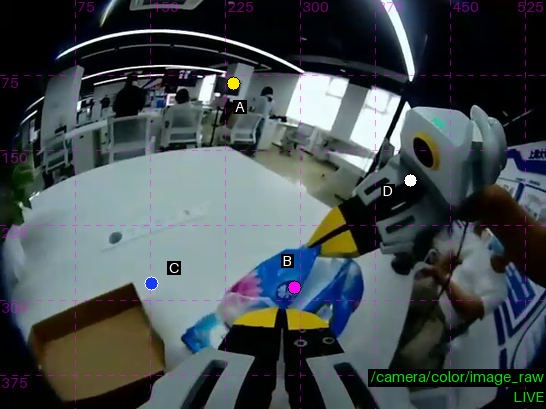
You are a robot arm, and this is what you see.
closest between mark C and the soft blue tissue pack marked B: the soft blue tissue pack marked B
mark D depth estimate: 12.8cm
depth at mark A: 285.5cm
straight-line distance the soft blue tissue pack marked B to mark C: 28.6cm
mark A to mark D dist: 368.8cm
